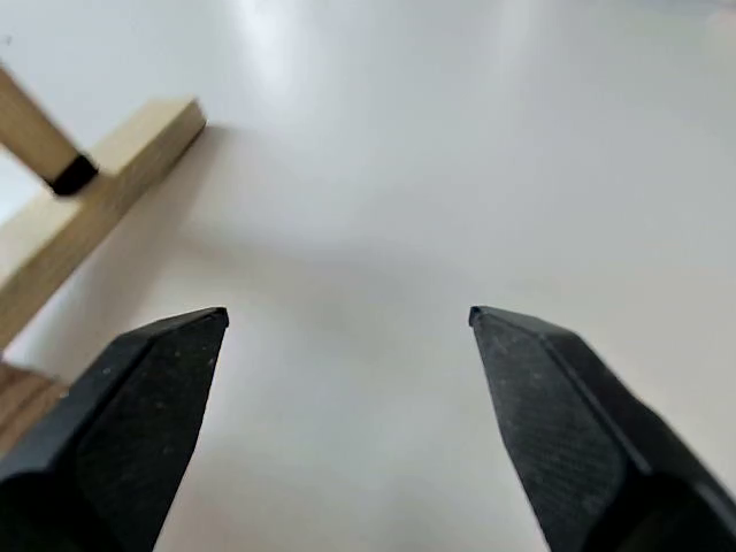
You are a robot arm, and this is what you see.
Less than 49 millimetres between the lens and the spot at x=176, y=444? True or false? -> false
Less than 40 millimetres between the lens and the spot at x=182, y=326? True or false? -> false
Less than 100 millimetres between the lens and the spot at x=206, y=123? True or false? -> false
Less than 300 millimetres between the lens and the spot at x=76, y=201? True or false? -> true
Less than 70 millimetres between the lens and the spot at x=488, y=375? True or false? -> false
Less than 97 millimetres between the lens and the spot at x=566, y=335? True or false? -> true
